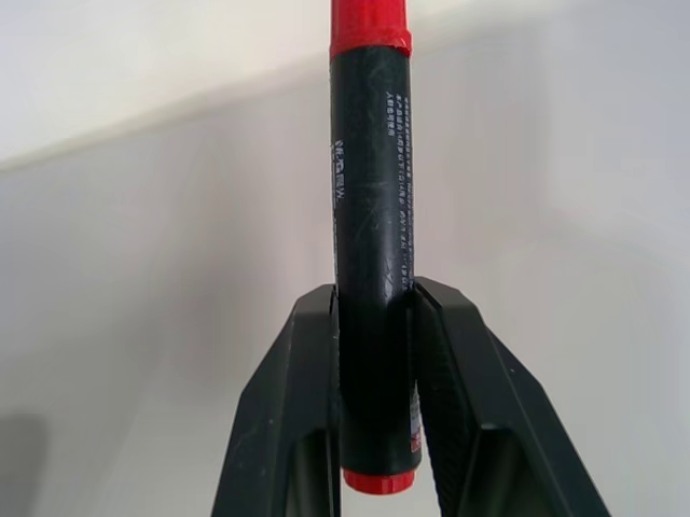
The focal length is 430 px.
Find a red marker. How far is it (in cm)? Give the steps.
Pixel: (372, 193)
Edges: (334, 247), (413, 245)
Apparent span = sqrt((413 - 334)^2 + (247 - 245)^2) = 79 px
Actual span ≈ 1.7 cm
Distance from the camera = focal length * actual span / apparent span = 430 * 1.7 / 79 = 9.3 cm
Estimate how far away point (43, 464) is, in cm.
16.7
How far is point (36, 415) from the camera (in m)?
0.174
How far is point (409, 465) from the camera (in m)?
0.089
